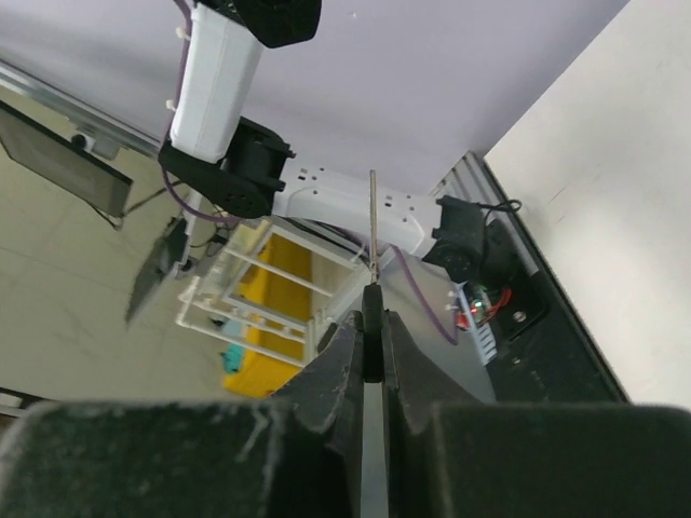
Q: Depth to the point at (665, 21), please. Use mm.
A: Approximately 575 millimeters
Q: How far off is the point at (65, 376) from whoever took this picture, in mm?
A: Approximately 2430 millimeters
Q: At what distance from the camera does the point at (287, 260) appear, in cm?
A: Approximately 287.5 centimeters
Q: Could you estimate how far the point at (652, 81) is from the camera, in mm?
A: Approximately 552 millimeters
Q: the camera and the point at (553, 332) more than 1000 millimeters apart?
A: Nope
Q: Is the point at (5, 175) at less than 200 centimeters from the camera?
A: Nope
